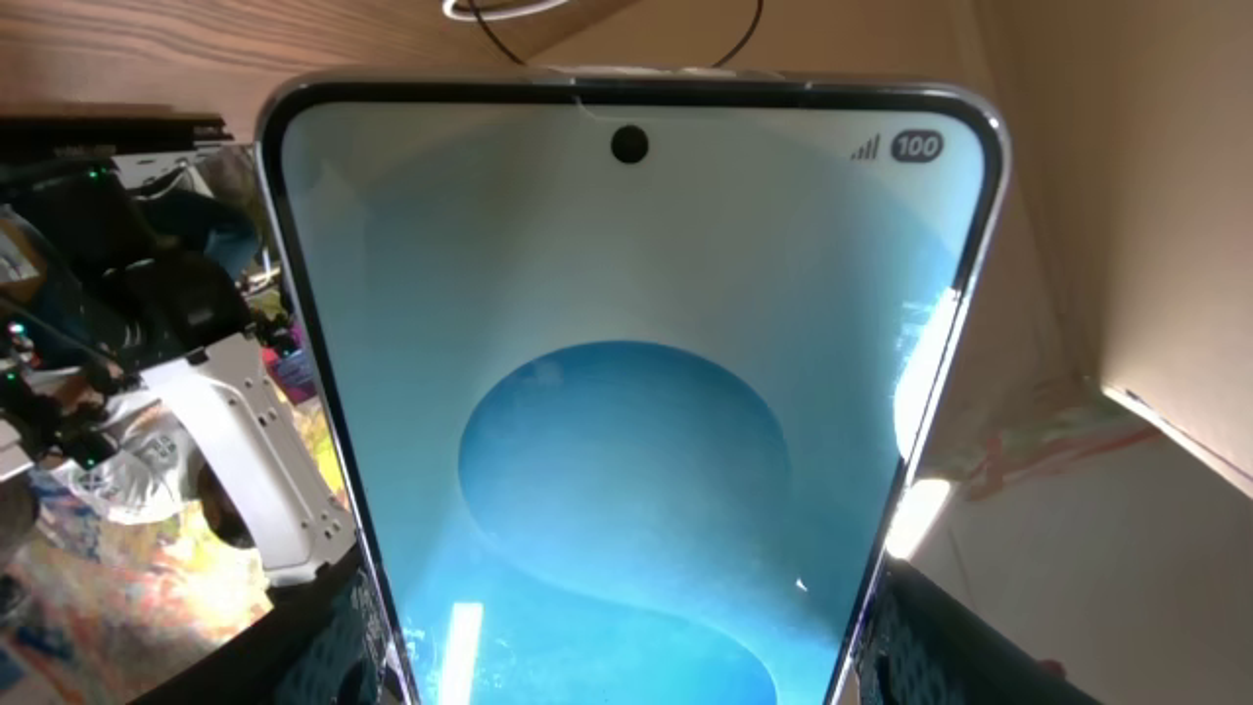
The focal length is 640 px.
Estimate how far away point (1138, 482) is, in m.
1.449
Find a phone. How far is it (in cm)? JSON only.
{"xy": [633, 267], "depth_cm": 6.8}
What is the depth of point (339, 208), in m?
0.064
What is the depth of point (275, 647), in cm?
6.8
